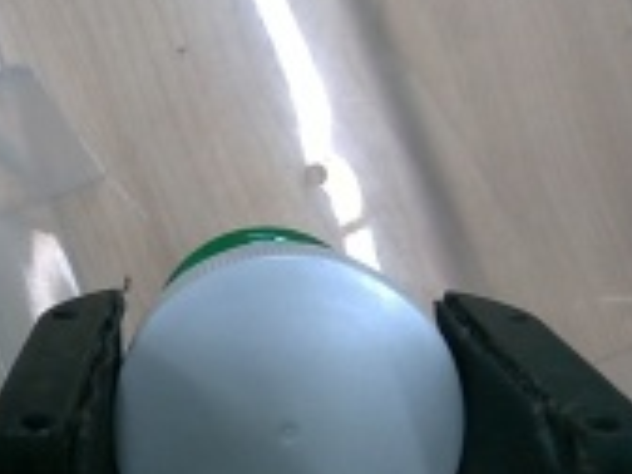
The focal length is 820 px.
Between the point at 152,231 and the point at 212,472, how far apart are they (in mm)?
137

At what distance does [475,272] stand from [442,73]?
0.179 ft

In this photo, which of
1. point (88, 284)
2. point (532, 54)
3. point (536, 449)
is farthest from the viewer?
point (532, 54)

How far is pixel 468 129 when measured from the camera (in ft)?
0.753

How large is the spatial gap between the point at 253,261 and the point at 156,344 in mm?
14

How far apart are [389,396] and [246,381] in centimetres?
1.5

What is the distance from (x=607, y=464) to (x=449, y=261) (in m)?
0.154

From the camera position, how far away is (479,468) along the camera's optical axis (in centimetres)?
8.9

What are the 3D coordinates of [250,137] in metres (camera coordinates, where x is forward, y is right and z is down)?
(0.222, -0.018, -0.027)

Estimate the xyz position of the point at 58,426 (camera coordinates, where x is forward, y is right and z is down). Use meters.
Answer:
(0.069, -0.023, 0.017)

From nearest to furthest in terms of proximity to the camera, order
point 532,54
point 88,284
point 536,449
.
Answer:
point 536,449
point 88,284
point 532,54

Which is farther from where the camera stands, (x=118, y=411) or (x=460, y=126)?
(x=460, y=126)

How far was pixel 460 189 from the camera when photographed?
228 millimetres

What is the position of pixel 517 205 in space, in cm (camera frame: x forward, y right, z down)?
(22.9, 5.3, -0.8)

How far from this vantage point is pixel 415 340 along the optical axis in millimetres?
90

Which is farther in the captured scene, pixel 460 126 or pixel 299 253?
pixel 460 126

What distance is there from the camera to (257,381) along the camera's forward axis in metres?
0.086

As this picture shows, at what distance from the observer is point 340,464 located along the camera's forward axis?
87 millimetres

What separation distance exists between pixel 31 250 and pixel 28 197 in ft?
0.047

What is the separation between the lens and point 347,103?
8.92 inches

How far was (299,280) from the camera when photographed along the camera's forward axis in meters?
0.088

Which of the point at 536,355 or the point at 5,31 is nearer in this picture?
the point at 536,355

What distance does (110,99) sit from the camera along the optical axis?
219mm
